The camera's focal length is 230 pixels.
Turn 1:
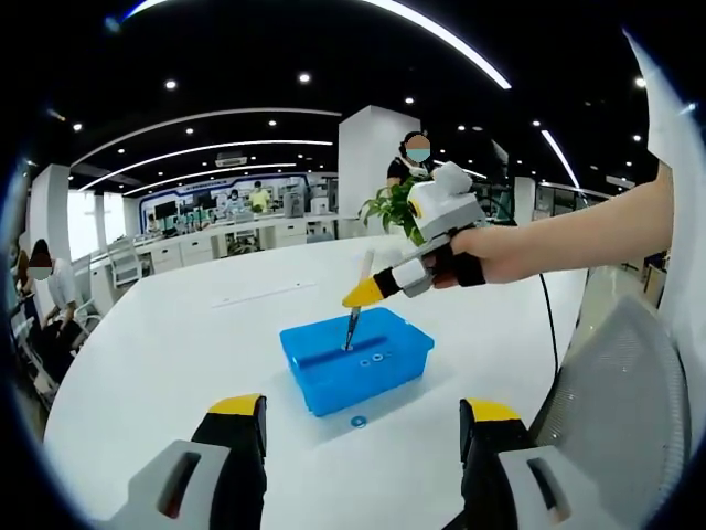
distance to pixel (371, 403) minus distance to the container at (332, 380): 1.4 inches
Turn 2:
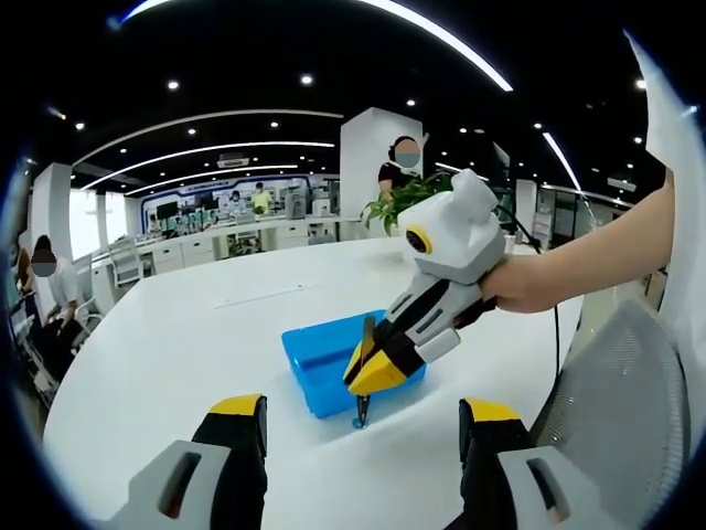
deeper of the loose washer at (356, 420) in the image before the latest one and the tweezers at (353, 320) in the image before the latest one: the tweezers
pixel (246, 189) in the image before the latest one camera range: 171.4 inches
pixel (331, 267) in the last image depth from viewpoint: 30.9 inches
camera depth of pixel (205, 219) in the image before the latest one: 155.1 inches
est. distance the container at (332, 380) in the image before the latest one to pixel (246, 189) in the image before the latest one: 212.5 inches
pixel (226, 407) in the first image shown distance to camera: 3.1 inches
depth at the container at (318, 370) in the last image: 11.8 inches
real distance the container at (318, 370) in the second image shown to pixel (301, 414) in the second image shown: 3.0 inches
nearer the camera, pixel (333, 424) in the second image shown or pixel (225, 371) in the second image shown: pixel (333, 424) in the second image shown
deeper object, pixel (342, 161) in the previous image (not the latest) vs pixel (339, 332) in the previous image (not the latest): pixel (342, 161) in the previous image (not the latest)
